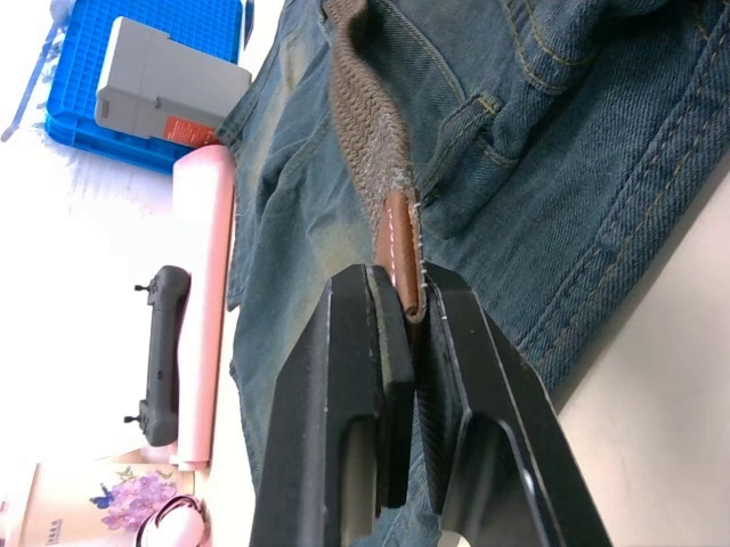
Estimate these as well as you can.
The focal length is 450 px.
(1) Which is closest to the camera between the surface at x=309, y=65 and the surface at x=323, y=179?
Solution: surface at x=323, y=179
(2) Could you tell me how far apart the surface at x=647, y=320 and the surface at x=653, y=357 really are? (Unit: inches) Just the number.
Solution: 0.4
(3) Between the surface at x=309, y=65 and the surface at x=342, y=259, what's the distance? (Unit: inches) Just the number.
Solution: 7.7
